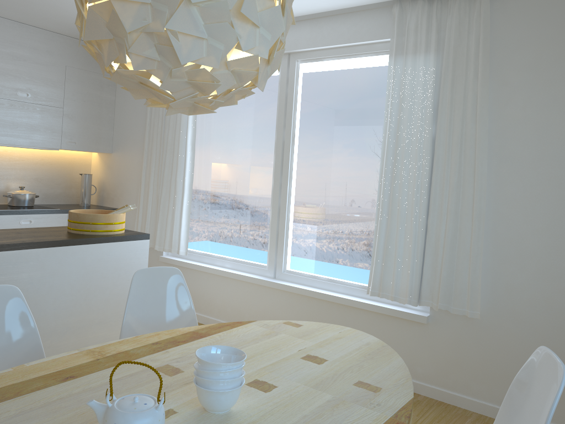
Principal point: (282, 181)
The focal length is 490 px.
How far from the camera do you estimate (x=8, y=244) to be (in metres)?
2.69

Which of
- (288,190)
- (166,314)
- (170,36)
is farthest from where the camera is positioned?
(288,190)

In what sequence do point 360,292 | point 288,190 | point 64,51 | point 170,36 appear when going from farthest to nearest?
1. point 64,51
2. point 288,190
3. point 360,292
4. point 170,36

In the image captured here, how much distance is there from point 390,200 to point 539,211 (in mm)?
919

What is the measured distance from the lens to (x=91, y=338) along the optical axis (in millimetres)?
3141

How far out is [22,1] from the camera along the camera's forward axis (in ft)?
13.0

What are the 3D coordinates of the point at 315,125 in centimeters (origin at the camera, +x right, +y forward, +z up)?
(27, 400, 46)

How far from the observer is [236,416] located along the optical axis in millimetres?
1393

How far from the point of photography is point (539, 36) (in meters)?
2.96

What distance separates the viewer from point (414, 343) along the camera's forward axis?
3.36 metres

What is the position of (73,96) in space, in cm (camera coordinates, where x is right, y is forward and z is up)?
(-217, 506, 87)

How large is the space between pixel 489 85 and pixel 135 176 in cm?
361

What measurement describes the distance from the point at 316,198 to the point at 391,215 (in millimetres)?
764

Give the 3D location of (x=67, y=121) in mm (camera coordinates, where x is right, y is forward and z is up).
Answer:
(-2216, 5022, 611)

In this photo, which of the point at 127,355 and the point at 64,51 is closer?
the point at 127,355

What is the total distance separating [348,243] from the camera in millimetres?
3790

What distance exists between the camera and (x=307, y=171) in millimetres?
4033

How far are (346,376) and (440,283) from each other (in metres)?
1.62

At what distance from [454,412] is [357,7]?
9.47 ft

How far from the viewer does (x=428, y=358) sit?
3302 millimetres

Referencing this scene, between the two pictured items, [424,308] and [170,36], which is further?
[424,308]

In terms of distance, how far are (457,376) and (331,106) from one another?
214cm

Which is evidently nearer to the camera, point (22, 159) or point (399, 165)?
point (399, 165)
